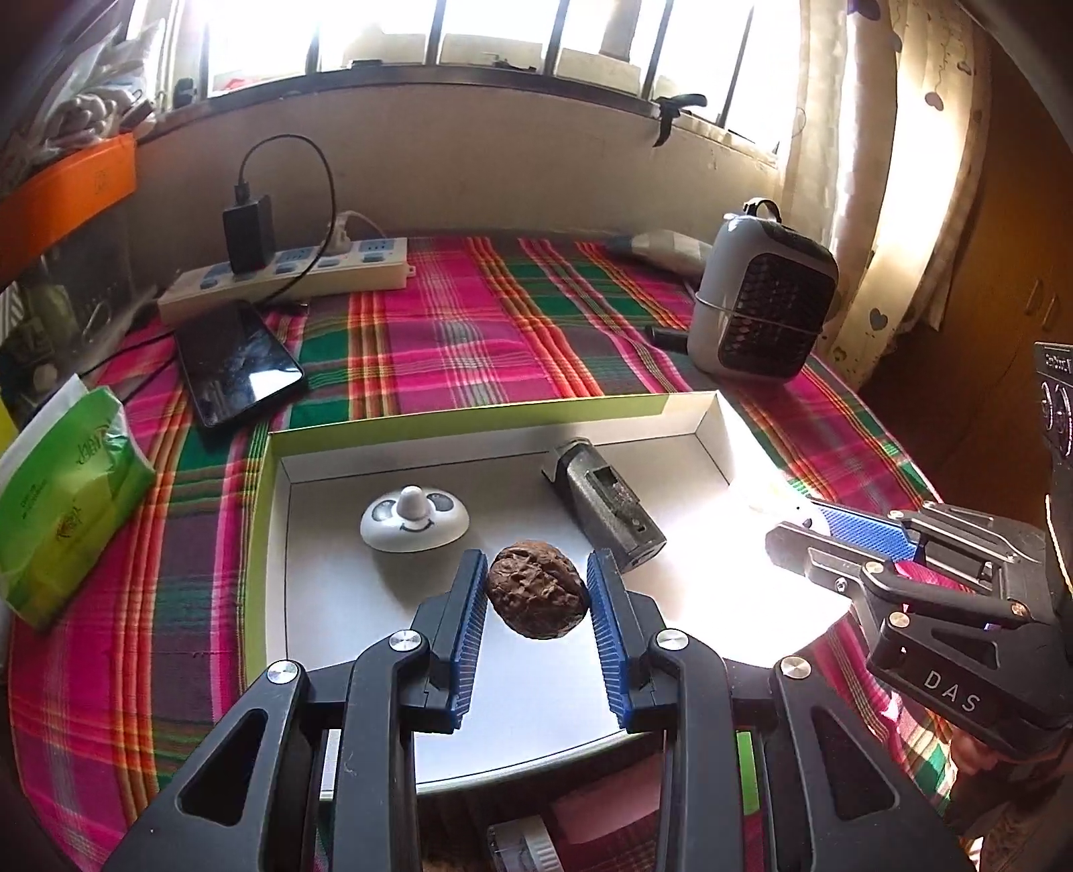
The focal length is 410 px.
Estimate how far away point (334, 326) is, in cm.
27.5
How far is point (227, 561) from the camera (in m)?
0.148
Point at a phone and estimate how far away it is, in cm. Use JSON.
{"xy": [240, 373], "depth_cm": 21.6}
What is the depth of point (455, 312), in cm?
31.2
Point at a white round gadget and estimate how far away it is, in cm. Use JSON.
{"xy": [411, 519], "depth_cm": 15.6}
